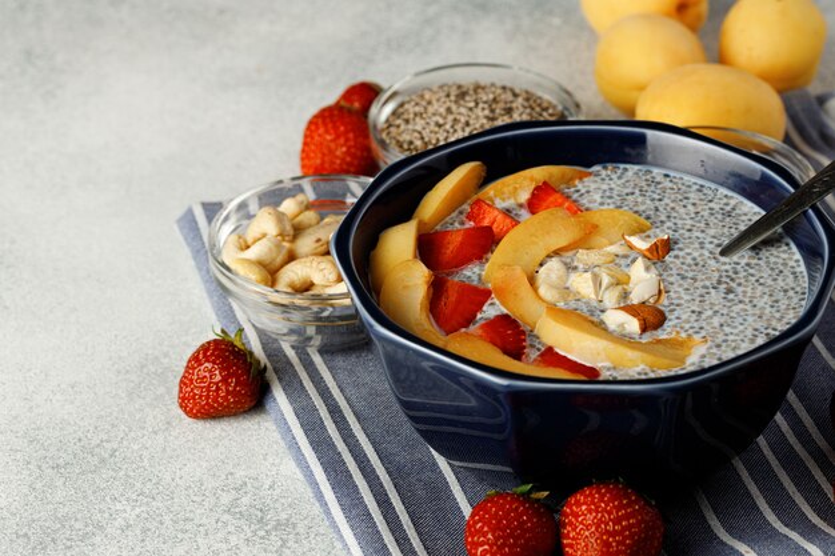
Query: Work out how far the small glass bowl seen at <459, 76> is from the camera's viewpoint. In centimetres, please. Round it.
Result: 84 centimetres.
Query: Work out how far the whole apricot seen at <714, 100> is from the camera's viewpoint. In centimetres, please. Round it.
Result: 76 centimetres.
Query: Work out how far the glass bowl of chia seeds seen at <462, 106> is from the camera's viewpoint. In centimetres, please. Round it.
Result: 82 centimetres.
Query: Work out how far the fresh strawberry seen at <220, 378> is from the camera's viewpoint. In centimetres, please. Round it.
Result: 66 centimetres.
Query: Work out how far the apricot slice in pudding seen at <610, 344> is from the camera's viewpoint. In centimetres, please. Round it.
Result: 59 centimetres.
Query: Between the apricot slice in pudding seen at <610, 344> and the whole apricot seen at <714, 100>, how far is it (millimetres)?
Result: 204 millimetres.
